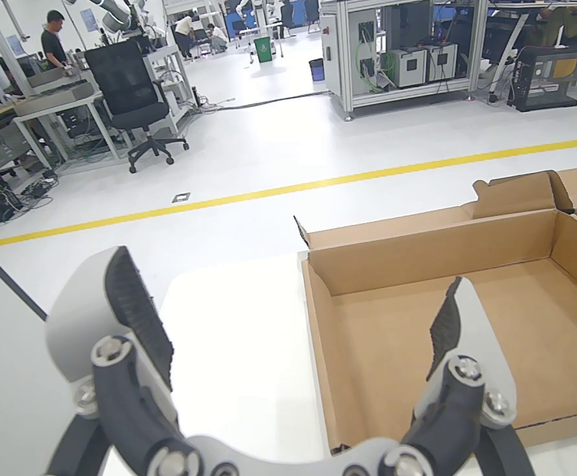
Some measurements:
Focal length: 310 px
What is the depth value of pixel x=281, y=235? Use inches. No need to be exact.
69
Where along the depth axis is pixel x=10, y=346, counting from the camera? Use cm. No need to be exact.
44
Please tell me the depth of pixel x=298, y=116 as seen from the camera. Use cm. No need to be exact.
330
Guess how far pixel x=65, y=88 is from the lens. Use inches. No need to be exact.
125
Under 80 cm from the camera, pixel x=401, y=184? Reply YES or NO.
NO
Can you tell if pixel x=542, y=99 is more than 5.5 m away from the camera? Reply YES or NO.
NO
